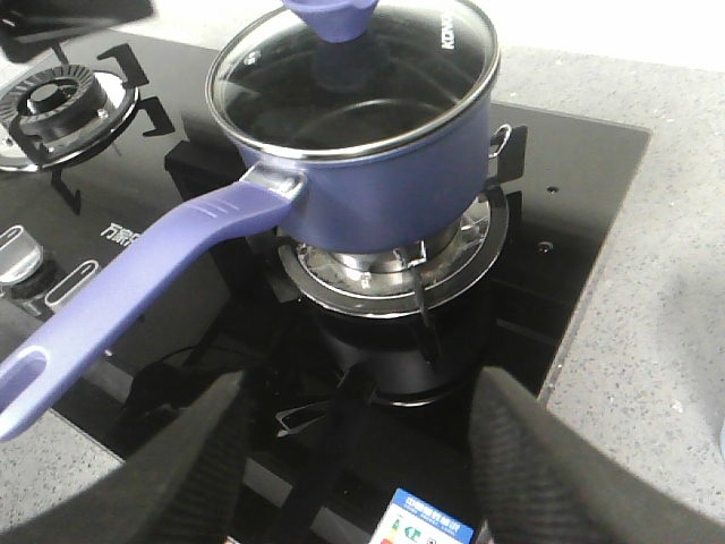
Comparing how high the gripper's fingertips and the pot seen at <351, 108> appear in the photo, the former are lower.
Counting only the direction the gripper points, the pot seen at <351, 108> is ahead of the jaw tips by 204 millimetres.
